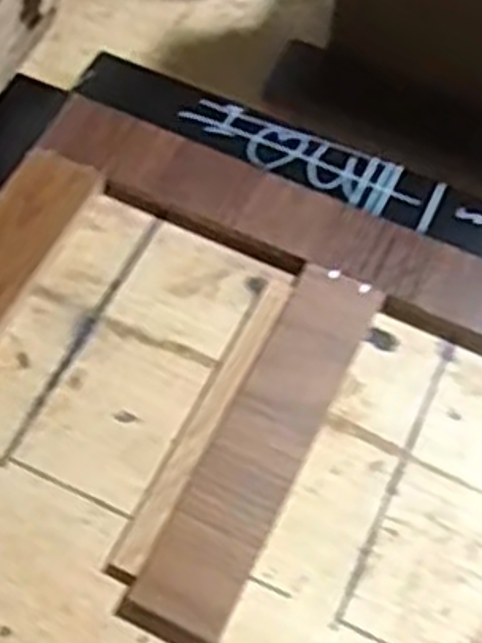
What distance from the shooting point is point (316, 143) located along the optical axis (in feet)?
2.576

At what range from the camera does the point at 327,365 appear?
69.4cm

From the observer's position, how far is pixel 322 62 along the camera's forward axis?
833mm

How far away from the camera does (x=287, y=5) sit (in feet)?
2.852

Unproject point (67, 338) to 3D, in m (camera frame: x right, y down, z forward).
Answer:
(-0.123, 0.012, 0.701)

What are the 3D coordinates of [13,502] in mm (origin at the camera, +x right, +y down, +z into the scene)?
(-146, 116, 637)

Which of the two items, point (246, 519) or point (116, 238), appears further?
point (116, 238)

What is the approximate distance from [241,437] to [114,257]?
177mm

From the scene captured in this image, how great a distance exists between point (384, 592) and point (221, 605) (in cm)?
10.4

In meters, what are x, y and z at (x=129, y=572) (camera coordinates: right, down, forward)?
(-0.069, 0.154, 0.615)

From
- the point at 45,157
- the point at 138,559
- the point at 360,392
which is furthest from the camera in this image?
the point at 45,157

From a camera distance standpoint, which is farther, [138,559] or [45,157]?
[45,157]

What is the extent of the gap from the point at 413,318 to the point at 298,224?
0.108 m

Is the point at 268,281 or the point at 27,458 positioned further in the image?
the point at 268,281

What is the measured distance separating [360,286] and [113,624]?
0.949ft

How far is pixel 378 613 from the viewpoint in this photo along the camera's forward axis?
616 millimetres

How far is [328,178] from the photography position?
76.8 centimetres

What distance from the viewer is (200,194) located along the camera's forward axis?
75.1 cm

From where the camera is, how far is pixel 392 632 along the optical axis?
0.609 m

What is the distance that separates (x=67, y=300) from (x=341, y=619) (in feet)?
0.956

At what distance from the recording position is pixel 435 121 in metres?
0.826

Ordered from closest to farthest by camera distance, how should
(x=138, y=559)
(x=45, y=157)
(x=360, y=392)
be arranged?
(x=138, y=559)
(x=360, y=392)
(x=45, y=157)

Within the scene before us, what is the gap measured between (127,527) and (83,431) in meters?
0.076
